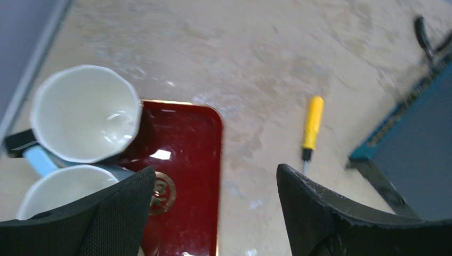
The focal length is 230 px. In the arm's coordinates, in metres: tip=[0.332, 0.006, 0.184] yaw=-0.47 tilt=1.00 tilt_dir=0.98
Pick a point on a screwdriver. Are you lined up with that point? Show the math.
Screwdriver: at (316, 104)
Going straight down, the gripper lands at: (200, 167)
Gap right in the picture ≈ 0.168 m
Gap up in the picture ≈ 0.095 m
Picture right, in the arm's axes = (cos(yaw), sin(yaw)) = (cos(-0.47), sin(-0.47)) = (0.892, -0.453)
Picture up, in the arm's axes = (-sin(yaw), cos(yaw)) = (0.453, 0.892)
Move = gap right × picture right + gap up × picture up = 0.168 × (0.892, -0.453) + 0.095 × (0.453, 0.892) = (0.193, 0.009) m
Goal = tip + move = (0.332, 0.006) + (0.193, 0.009) = (0.525, 0.015) m
Length of the move = √(0.193² + 0.009²) = 0.193 m
Lined up (within 0.02 m)? 0.193 ≥ 0.02, so no
